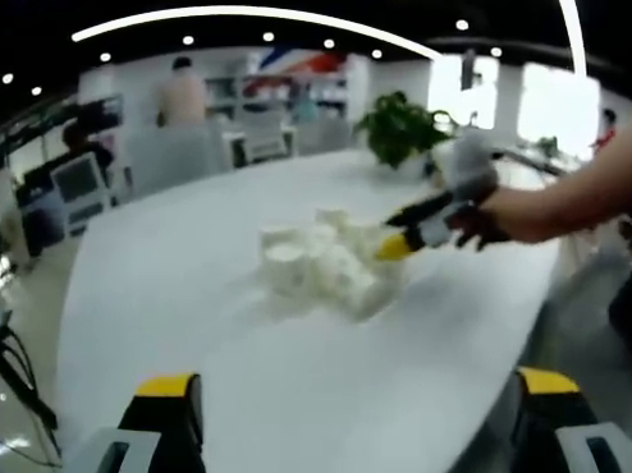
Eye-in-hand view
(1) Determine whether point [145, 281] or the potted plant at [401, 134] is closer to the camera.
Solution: point [145, 281]
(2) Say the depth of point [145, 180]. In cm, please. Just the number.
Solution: 97.2
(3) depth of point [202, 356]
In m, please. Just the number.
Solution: 0.291
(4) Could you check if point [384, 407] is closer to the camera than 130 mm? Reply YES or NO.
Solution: NO
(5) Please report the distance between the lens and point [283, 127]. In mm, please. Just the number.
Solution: 2930
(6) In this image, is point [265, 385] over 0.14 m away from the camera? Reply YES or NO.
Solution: YES
